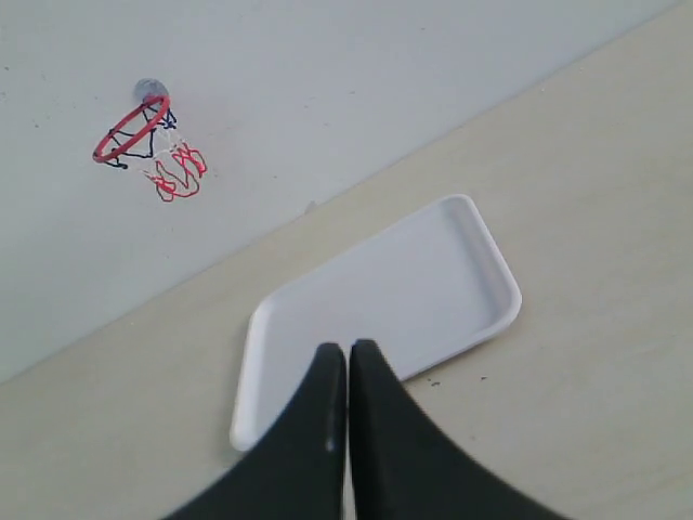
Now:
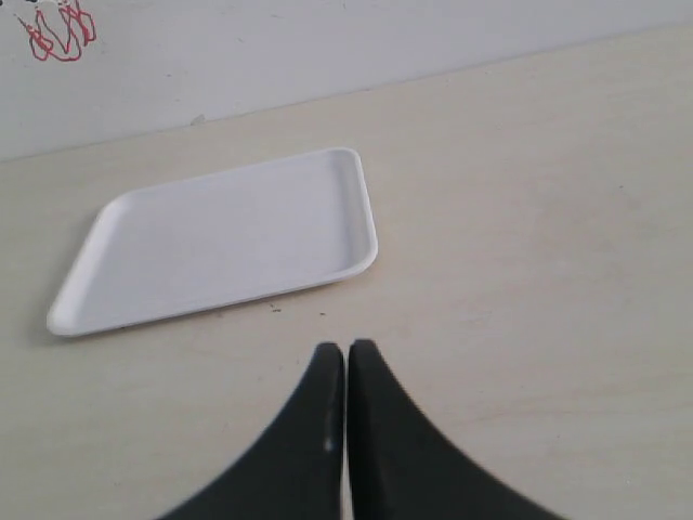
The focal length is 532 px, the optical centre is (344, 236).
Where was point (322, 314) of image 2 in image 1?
[482, 379]
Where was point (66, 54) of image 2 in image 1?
[187, 190]
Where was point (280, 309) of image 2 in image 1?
[439, 381]
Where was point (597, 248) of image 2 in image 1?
out of view
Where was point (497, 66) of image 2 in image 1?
[589, 59]
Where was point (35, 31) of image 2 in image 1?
[158, 179]
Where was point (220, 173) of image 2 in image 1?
[343, 255]
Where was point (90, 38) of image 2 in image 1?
[203, 170]
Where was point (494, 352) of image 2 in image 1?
[690, 385]
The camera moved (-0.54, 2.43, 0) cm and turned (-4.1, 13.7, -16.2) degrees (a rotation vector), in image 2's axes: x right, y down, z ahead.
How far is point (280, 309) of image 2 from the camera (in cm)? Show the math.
In image 1: (439, 381)
Lens distortion: small
Corrected for the turn = (439, 381) rotated by (4.1, -13.7, 16.2) degrees = (274, 343)
Parallax in y = 343 − 309 = 34 px
Pixels from centre = 343 − 236 = 107 px
Depth = (focal length × move down − pixels from centre × move ahead) ÷ parallax = (532 × 2.43 − 107 × 0) ÷ 34 = (1292.76 − 0) ÷ 34 = 1292.76 ÷ 34 = 38.0 cm
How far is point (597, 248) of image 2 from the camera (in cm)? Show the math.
In image 1: out of view, so can't triangulate
Estimated depth ≈ 36.8 cm
